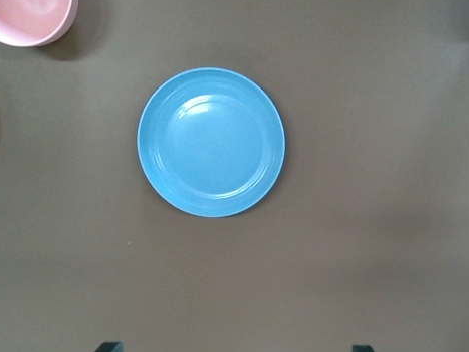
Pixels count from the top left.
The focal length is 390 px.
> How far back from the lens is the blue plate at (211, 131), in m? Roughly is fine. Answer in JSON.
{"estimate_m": 0.54}
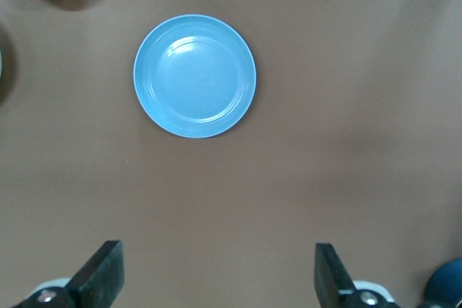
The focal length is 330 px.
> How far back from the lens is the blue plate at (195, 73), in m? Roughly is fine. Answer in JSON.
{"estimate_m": 0.55}
